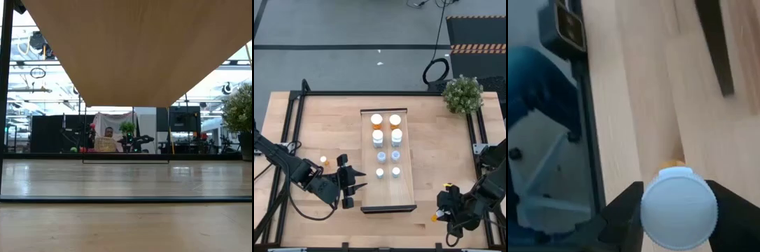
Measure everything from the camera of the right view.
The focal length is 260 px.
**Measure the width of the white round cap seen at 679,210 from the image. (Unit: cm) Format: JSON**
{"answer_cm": 2.5}

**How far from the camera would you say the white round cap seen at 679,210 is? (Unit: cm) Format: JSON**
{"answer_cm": 8.1}

